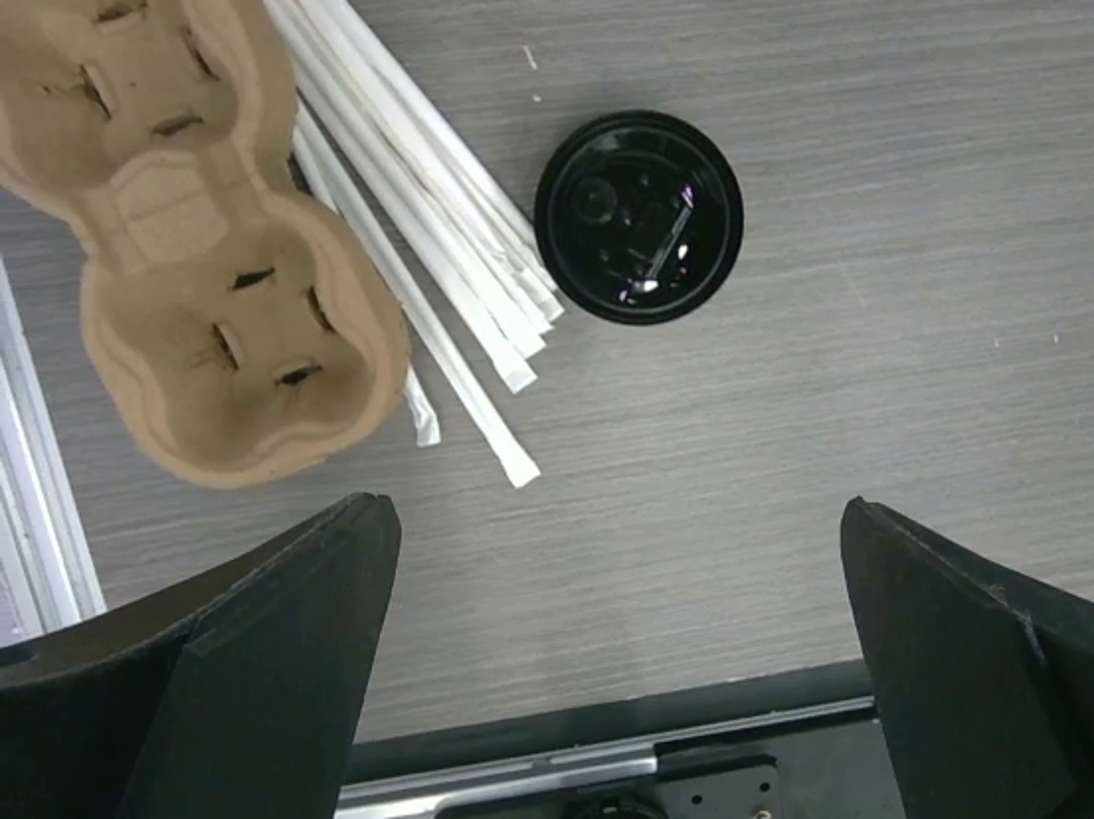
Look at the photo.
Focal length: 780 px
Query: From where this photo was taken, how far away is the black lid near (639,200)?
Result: Approx. 34.2 centimetres
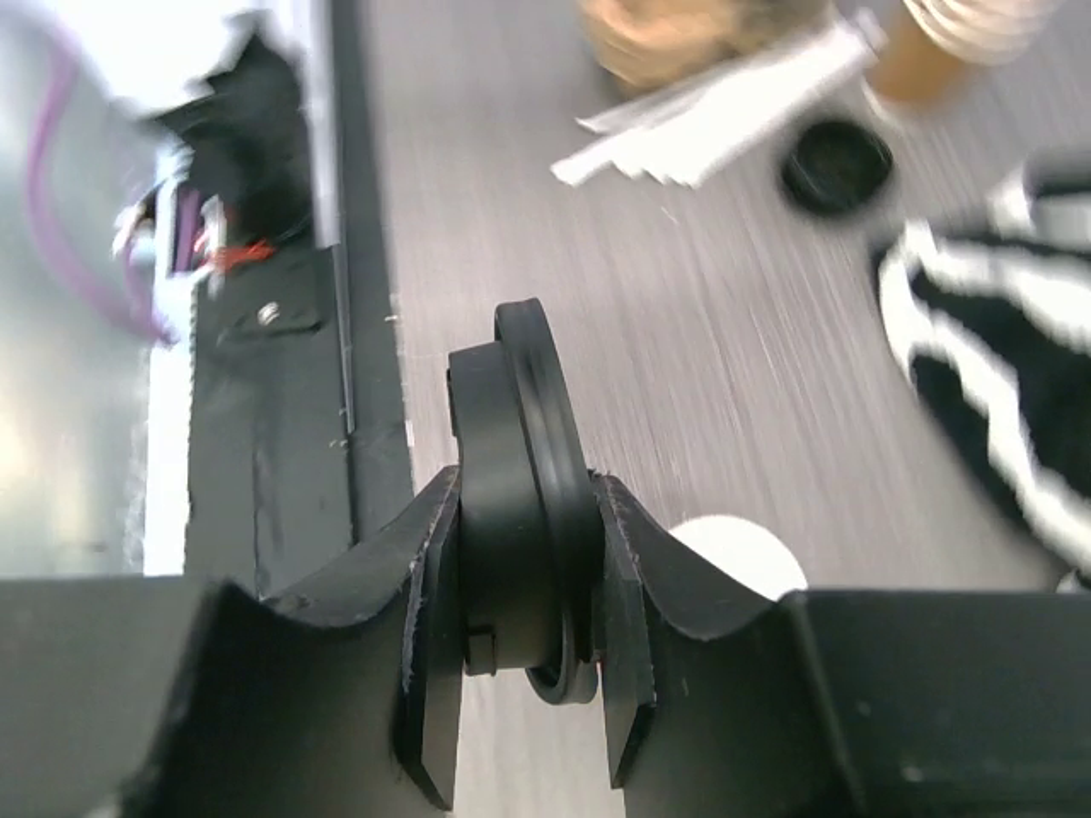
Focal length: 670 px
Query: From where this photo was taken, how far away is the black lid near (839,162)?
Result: Approx. 51.9 centimetres
